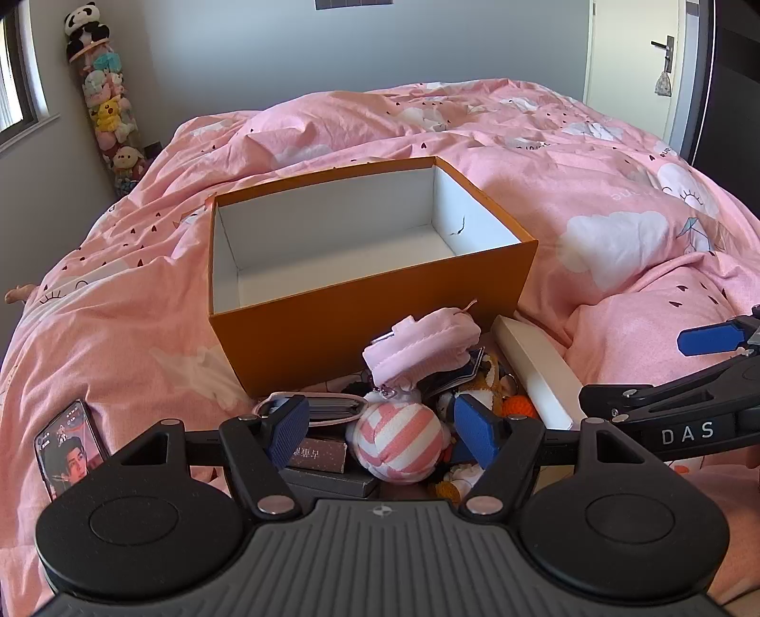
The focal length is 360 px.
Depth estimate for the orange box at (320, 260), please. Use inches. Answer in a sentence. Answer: The orange box at (320, 260) lies at roughly 18.3 inches from the camera.
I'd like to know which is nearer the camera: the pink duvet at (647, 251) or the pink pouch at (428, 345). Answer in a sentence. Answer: Of the pink duvet at (647, 251) and the pink pouch at (428, 345), the lower depth value goes to the pink pouch.
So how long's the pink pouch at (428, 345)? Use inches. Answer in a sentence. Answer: The estimate for the length of the pink pouch at (428, 345) is 3.1 inches.
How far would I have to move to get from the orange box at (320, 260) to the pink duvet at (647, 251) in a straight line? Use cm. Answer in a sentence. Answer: Taking depth into account, the orange box at (320, 260) and the pink duvet at (647, 251) are 41.9 centimetres apart.
